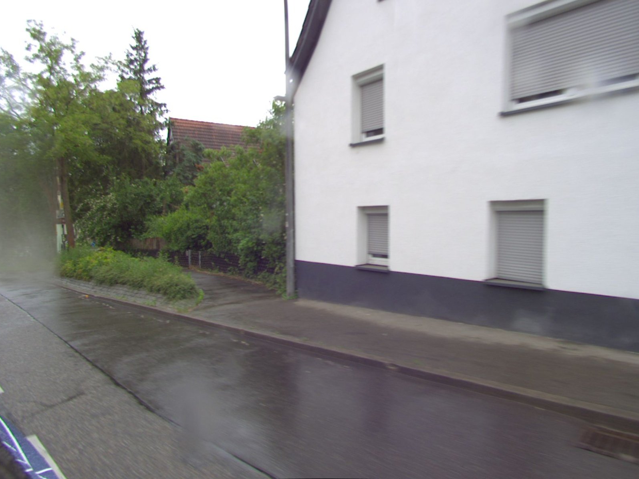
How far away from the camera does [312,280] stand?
8231 mm

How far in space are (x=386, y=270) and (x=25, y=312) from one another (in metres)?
8.75

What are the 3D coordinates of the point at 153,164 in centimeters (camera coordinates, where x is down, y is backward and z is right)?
(-494, -2729, -1129)

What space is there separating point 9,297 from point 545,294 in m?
15.1

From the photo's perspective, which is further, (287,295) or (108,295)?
(108,295)

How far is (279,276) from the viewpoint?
9924mm

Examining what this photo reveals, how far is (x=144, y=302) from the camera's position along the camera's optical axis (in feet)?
31.5

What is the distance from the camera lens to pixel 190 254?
17.2m

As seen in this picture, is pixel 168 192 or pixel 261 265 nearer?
pixel 261 265

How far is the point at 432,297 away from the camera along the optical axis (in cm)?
609

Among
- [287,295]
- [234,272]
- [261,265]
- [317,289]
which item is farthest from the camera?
[234,272]

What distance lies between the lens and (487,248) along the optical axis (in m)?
5.43

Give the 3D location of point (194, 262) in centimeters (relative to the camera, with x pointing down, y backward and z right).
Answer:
(92, -1673, -521)

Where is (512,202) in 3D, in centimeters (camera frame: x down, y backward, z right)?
(-49, -532, 261)

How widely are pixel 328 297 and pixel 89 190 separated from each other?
2608 centimetres

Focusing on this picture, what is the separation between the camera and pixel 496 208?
549cm

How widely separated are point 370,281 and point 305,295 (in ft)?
6.11

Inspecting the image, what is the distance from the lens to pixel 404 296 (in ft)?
21.3

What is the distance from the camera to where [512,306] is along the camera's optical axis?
5251 mm

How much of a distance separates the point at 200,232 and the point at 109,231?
773cm

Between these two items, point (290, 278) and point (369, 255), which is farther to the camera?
point (290, 278)

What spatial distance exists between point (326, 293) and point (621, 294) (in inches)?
192

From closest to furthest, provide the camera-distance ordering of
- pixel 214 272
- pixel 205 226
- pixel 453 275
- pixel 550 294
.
pixel 550 294 < pixel 453 275 < pixel 214 272 < pixel 205 226
